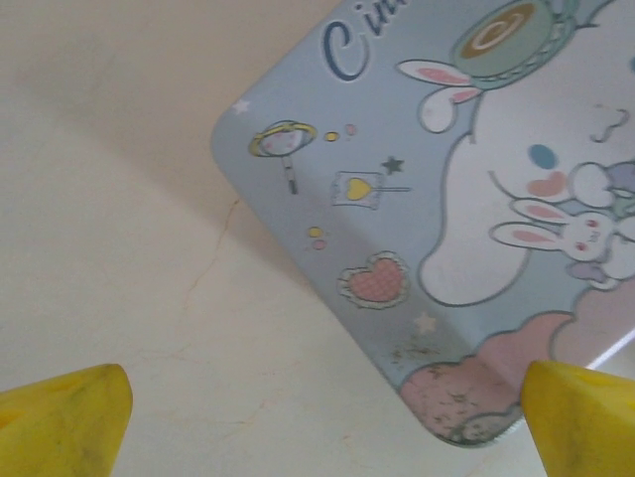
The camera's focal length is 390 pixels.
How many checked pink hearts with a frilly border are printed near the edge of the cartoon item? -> There is one checked pink heart with a frilly border.
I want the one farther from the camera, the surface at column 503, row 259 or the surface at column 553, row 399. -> surface at column 503, row 259
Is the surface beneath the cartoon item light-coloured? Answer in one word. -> Yes
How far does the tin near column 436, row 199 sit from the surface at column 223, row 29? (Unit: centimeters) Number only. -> 19.5
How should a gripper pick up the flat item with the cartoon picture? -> Grip it gently by opposite edges and keep it level, so that the printed surface isn't scratched.
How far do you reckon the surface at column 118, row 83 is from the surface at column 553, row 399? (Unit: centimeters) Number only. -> 28.4
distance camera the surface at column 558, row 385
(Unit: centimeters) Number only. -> 8.0
